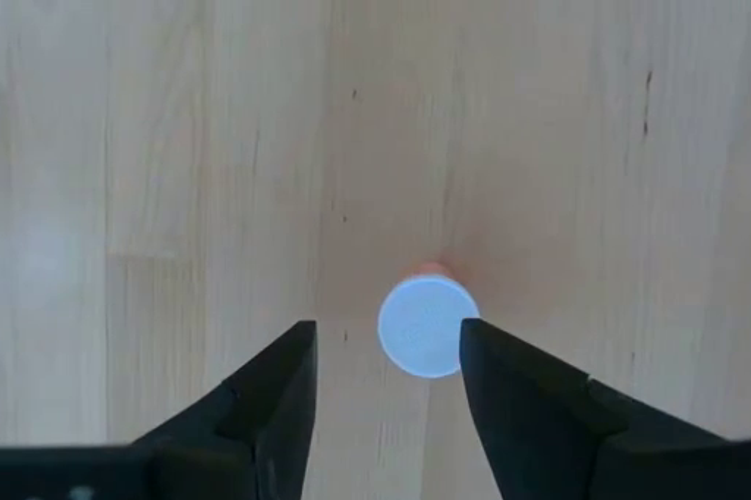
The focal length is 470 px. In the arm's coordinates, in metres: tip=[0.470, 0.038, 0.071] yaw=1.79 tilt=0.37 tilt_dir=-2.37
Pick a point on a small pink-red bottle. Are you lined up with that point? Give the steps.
Small pink-red bottle: pixel (427, 324)
Spot straight below the gripper: (398, 331)
Gap right in the image ~ 0.008 m
Gap up in the image ~ 0.002 m
Image right, in the arm's axes = (cos(yaw), sin(yaw)) = (cos(1.79), sin(1.79)) = (-0.217, 0.976)
Image up, in the arm's axes = (-sin(yaw), cos(yaw)) = (-0.976, -0.217)
Move = gap right * image right + gap up * image up = 0.008 * (-0.217, 0.976) + 0.002 * (-0.976, -0.217) = (-0.004, 0.007) m
Target = tip + move = (0.470, 0.038) + (-0.004, 0.007) = (0.466, 0.045) m
Distance to move = sqrt((-0.004)**2 + 0.007**2) = 0.008 m
Lined up (within 0.02 m)? 0.008 < 0.02, so yes
